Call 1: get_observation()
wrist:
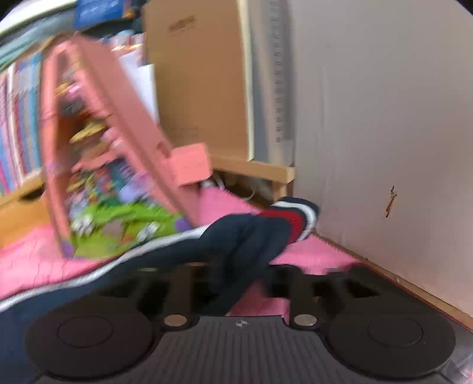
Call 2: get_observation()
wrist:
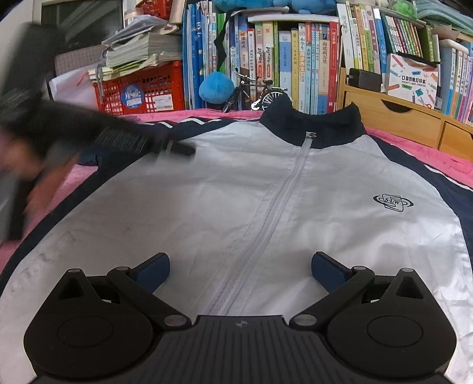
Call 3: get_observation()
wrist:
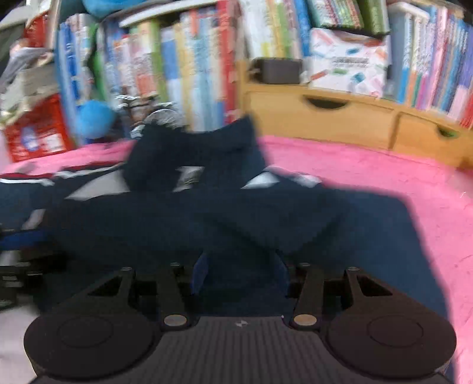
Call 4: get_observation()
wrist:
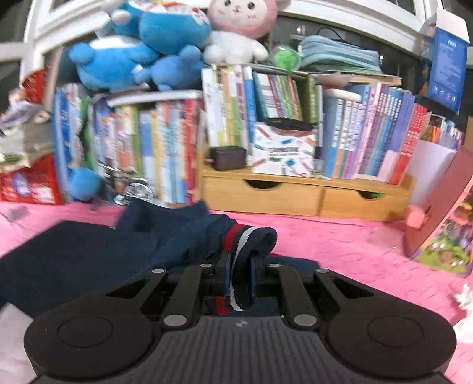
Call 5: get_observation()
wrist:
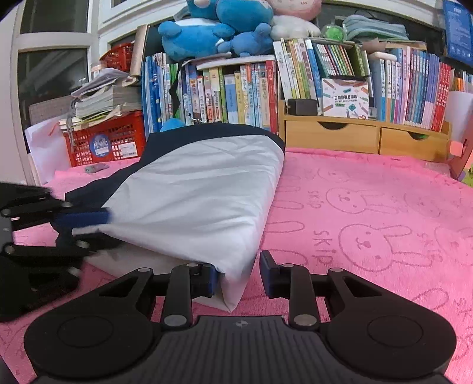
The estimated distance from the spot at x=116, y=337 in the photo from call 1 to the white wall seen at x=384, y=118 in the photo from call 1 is 211 mm.
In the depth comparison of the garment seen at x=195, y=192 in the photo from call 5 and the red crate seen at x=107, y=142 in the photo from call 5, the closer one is the garment.
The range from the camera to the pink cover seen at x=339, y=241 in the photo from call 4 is 379 mm.
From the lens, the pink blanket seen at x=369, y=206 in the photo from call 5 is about 261 mm away.
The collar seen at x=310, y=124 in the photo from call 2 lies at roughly 351 mm from the camera.
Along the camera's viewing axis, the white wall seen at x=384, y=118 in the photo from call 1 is 145 mm out.
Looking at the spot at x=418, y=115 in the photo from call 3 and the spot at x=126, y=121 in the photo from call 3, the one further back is the spot at x=126, y=121 in the photo from call 3.
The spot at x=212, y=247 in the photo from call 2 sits 154 mm from the camera.
